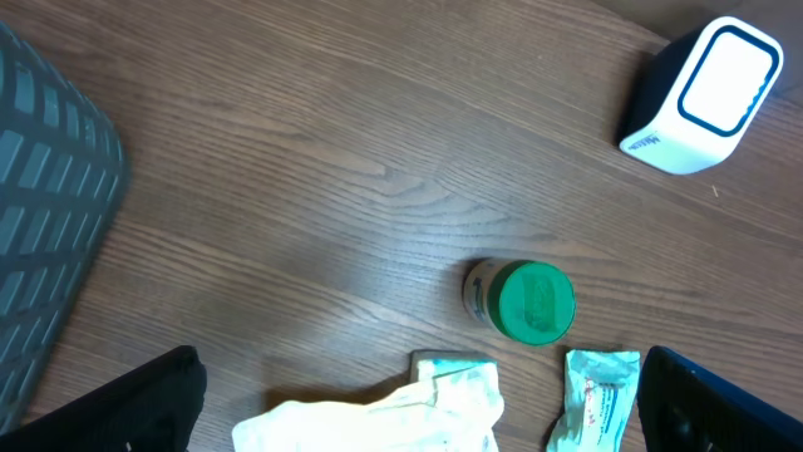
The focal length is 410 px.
Input: Give me the range from the camera to the grey basket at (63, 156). In metres, please. Return JSON.
Output: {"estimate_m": 0.222}
Input: Would you say the grey basket is left or right of the gripper? Return JSON.
Output: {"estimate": "left"}
Input: by how far is the grey basket above or below the gripper axis in the wrist cam image
In metres, please. Return JSON. Positive means down.
Output: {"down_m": -0.009}
